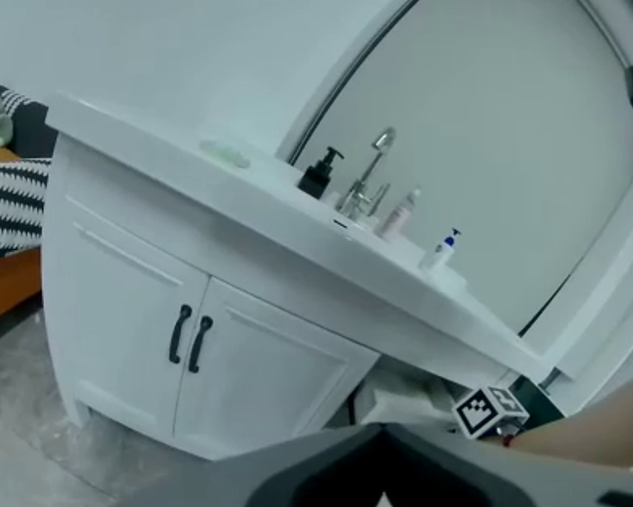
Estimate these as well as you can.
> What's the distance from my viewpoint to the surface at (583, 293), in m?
0.819
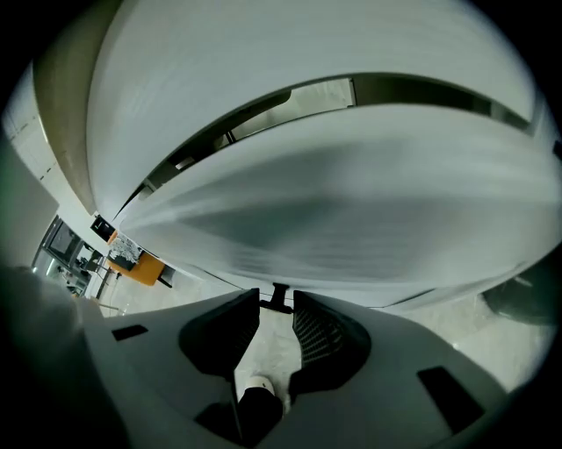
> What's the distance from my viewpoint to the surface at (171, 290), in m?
0.864
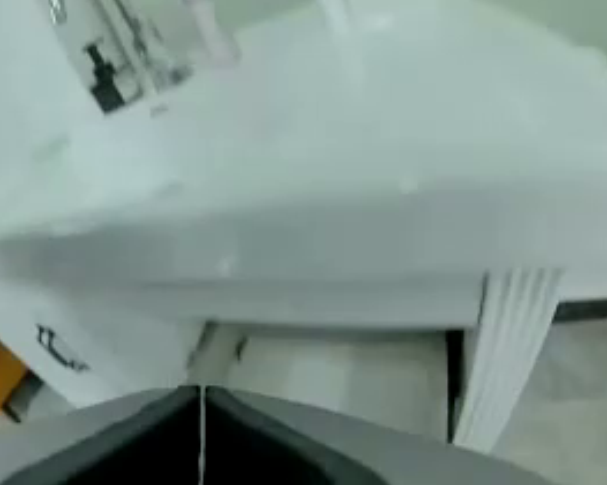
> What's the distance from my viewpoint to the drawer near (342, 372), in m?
0.370
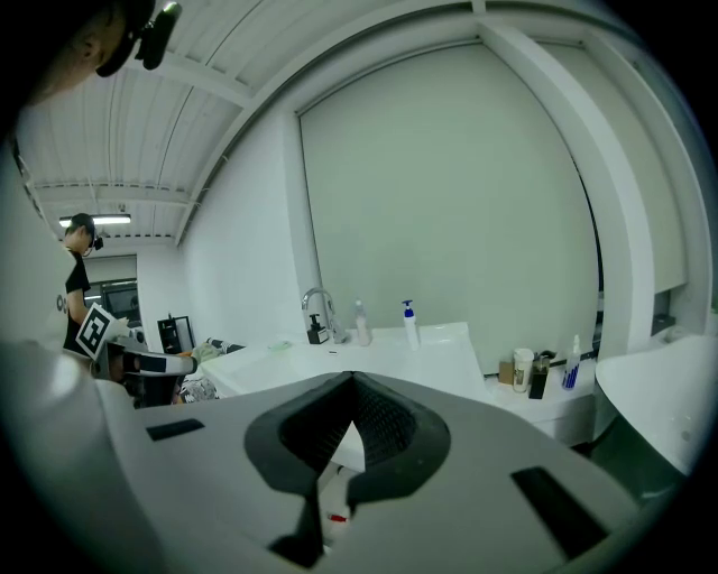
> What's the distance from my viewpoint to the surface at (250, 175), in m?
1.088
